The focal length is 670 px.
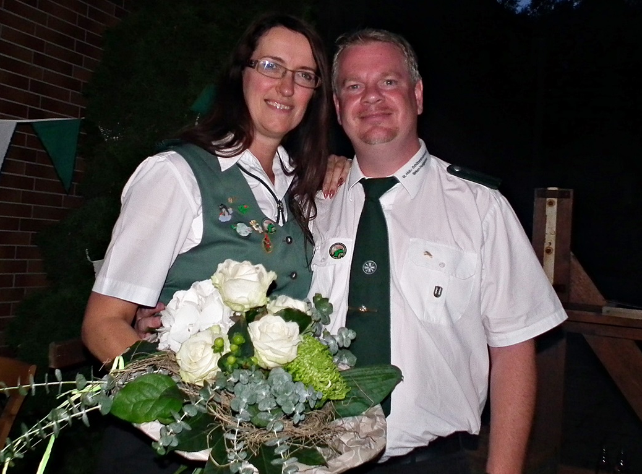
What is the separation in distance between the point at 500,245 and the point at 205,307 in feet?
2.92

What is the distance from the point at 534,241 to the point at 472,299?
75.2 inches

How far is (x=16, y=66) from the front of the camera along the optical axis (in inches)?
139

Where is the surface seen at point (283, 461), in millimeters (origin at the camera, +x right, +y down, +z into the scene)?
(-60, 362, 1081)

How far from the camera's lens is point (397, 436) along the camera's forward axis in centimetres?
162

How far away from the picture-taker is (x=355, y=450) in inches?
46.4

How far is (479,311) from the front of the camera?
70.3 inches

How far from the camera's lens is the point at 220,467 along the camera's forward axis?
1078 millimetres

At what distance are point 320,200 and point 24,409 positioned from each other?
210 centimetres

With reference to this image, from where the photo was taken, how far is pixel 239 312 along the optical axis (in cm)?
119

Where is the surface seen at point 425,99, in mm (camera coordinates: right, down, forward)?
(982, -1283, 6213)

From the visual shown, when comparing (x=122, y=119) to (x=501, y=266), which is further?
(x=122, y=119)

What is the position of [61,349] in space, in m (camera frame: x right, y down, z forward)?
(-0.94, 0.40, 2.40)

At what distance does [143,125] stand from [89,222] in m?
0.53

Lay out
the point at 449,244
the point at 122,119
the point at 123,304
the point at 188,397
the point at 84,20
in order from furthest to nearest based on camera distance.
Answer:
the point at 84,20 > the point at 122,119 > the point at 449,244 > the point at 123,304 > the point at 188,397

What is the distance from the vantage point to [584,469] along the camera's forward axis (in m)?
3.67

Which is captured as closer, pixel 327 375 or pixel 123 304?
pixel 327 375

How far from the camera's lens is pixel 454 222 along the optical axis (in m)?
1.80

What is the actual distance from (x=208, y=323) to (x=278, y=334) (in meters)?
0.16

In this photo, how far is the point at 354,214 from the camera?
188cm

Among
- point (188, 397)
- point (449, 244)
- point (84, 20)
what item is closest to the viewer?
point (188, 397)

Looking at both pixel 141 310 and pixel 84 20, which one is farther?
pixel 84 20

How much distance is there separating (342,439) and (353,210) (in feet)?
2.67
